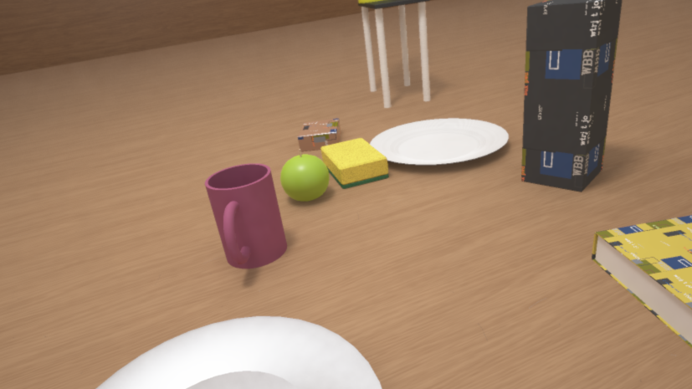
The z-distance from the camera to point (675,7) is 1721 mm.
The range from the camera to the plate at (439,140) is 722 mm.
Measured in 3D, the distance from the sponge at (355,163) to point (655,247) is 348 mm.
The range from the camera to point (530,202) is 512 mm.
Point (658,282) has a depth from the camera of 324 mm.
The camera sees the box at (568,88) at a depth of 482 mm.
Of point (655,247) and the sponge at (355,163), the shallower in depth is point (655,247).
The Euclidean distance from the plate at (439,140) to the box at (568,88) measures 257 mm.
